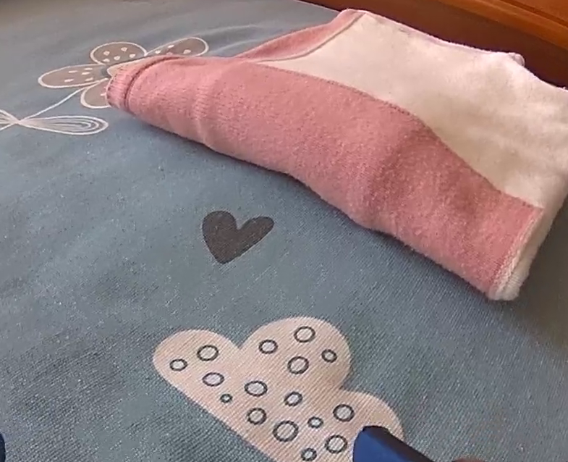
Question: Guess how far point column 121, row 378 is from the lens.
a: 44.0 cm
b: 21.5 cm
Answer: b

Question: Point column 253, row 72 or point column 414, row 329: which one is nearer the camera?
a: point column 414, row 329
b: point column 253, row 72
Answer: a

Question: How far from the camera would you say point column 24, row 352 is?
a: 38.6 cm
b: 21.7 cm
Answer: b

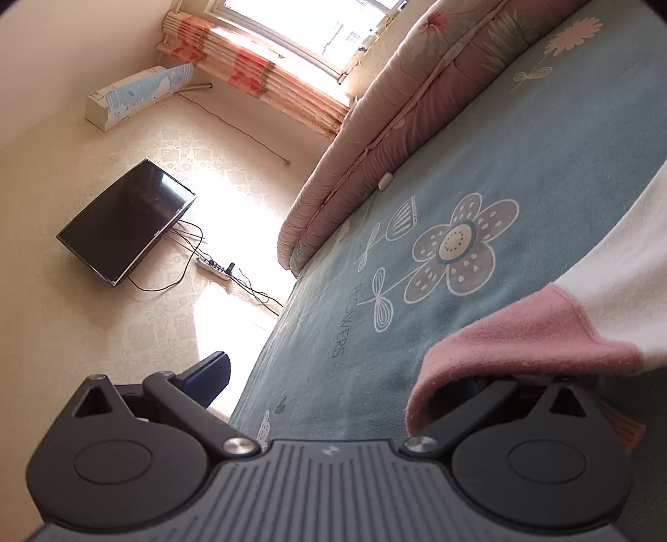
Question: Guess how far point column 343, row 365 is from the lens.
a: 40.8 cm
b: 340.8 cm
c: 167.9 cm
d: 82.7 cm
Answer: a

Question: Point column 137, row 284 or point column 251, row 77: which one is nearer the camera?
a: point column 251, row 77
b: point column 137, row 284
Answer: b

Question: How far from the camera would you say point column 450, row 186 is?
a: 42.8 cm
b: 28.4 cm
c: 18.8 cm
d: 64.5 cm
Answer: a

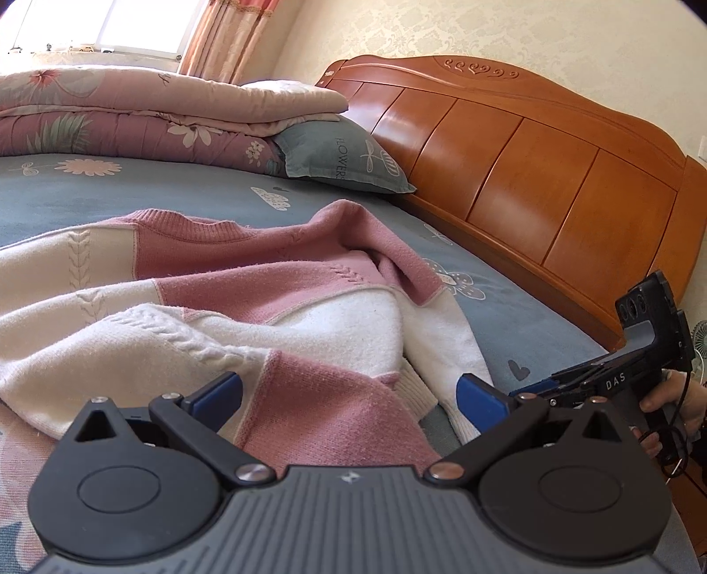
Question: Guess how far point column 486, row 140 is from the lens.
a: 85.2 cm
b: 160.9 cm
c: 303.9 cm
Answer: a

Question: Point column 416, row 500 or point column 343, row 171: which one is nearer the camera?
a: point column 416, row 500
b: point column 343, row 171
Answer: a

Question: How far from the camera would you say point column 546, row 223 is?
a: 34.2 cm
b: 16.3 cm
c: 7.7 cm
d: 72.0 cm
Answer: d

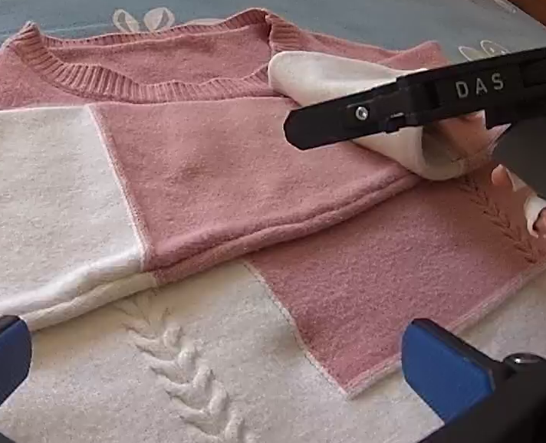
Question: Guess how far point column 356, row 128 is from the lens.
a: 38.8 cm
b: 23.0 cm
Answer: b

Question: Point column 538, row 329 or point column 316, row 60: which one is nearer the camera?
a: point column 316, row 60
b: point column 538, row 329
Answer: b

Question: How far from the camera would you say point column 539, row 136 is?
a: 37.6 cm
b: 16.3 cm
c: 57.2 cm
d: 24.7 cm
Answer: d

